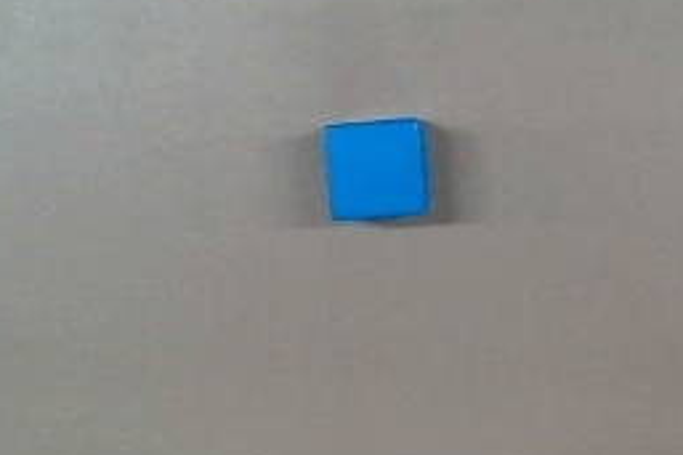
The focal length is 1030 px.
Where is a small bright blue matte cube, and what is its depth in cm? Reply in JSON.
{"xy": [376, 158], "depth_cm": 52.4}
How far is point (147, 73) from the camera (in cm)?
56.8
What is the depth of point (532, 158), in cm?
56.7
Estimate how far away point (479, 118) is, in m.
0.56
